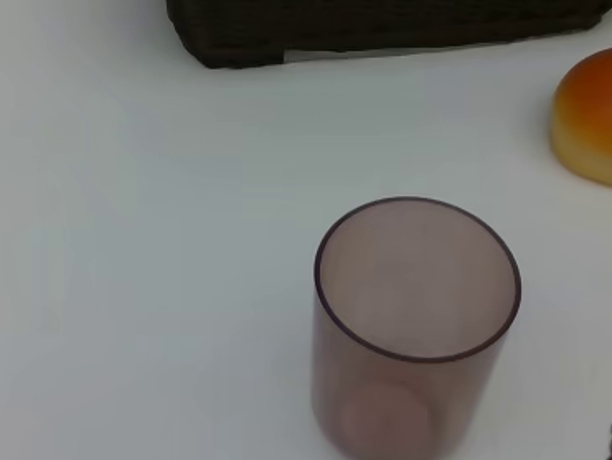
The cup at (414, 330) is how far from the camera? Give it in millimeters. 400
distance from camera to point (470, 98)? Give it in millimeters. 529
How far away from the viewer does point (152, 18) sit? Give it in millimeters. 558
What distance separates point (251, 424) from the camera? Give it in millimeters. 406
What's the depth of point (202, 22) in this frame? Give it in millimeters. 498
